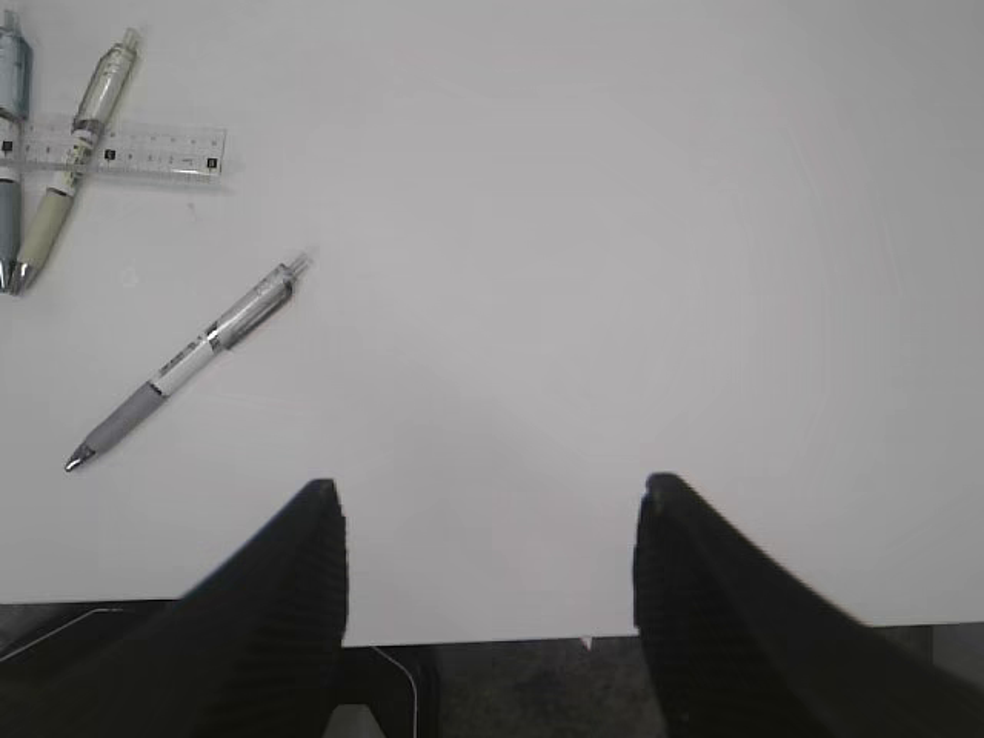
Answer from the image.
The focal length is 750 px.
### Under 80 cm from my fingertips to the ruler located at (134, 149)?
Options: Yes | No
Yes

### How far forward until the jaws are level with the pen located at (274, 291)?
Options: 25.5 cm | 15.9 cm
25.5 cm

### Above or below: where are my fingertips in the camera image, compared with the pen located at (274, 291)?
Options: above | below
below

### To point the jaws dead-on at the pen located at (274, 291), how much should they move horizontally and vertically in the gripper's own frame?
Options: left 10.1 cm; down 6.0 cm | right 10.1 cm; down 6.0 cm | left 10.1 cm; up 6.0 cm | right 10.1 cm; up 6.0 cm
left 10.1 cm; down 6.0 cm

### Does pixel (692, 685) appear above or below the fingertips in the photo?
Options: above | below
below

